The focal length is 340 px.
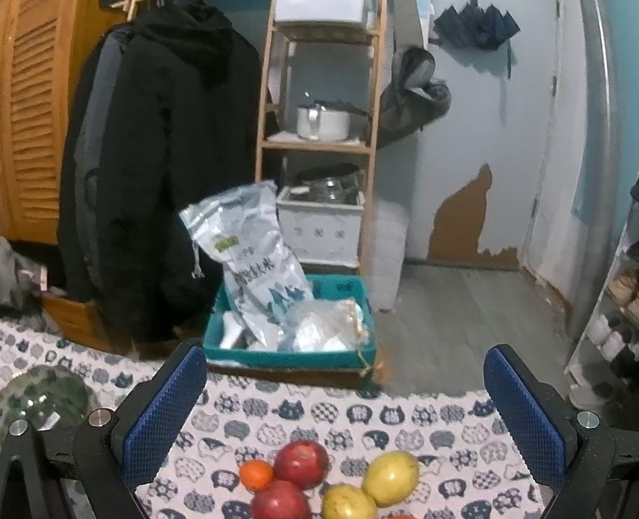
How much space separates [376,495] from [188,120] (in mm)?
767

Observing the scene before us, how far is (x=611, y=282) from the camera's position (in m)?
0.784

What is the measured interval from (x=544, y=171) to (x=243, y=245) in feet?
5.325

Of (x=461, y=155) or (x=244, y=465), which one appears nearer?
(x=244, y=465)

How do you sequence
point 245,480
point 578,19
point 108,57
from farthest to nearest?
point 578,19 > point 108,57 > point 245,480

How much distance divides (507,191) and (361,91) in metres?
1.036

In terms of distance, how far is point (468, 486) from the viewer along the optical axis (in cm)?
35.0

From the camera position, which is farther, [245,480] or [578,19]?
[578,19]

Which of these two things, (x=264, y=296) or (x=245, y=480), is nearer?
(x=245, y=480)

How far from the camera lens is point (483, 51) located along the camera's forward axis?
1253 millimetres

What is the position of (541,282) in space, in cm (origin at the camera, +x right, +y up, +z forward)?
(119.5, -13.4, 153.9)

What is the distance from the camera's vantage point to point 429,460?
407 millimetres

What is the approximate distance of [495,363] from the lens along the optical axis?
96 millimetres

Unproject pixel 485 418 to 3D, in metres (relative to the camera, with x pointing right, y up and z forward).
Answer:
(0.258, -0.255, 0.445)

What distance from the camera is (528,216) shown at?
1.603m

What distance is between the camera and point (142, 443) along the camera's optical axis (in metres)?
0.067

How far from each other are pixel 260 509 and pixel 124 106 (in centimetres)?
76.3

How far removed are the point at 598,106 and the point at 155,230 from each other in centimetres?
165.7

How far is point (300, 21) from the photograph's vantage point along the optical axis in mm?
651

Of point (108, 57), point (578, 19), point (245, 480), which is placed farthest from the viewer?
point (578, 19)

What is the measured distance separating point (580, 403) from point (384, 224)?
3.177 ft

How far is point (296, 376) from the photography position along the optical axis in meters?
0.656

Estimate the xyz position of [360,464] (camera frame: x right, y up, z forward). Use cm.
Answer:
(5.3, -29.1, 41.2)
